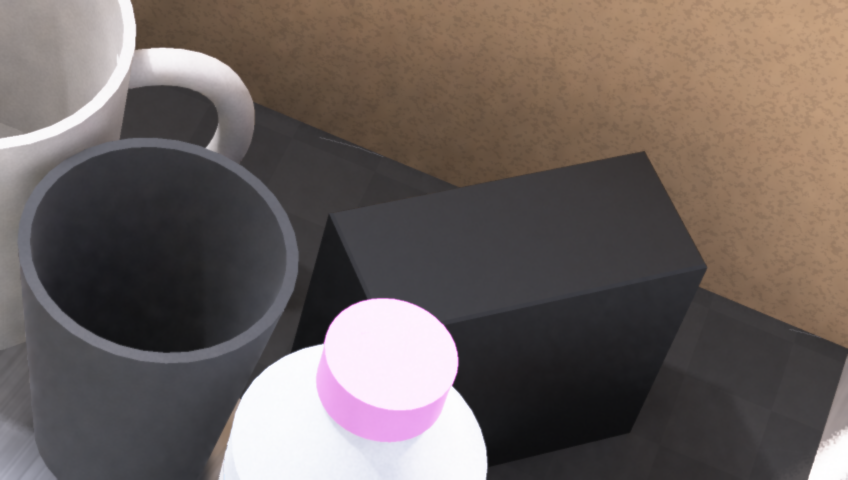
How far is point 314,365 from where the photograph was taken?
0.600 m

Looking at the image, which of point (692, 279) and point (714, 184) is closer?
point (692, 279)

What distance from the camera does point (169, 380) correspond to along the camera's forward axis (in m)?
0.634

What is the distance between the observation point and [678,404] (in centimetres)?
75.2

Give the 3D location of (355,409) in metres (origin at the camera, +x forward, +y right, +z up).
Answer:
(0.577, -0.015, -0.037)

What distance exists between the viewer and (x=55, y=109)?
29.27 inches

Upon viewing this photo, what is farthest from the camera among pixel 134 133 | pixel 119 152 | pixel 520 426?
pixel 134 133

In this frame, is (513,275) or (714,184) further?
(714,184)

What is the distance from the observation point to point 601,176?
2.266ft

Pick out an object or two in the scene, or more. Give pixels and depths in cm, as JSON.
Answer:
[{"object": "box", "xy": [527, 293], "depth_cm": 66.2}]

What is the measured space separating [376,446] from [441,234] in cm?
9.6

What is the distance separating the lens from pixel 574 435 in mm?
729

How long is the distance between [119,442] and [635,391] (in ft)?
0.485

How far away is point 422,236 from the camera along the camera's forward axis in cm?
66.7

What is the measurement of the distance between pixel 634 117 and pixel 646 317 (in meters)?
0.073

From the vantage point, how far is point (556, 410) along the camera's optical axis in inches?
28.06

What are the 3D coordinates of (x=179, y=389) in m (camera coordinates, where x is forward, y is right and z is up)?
(0.639, -0.060, -0.036)

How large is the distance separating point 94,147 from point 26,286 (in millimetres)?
45
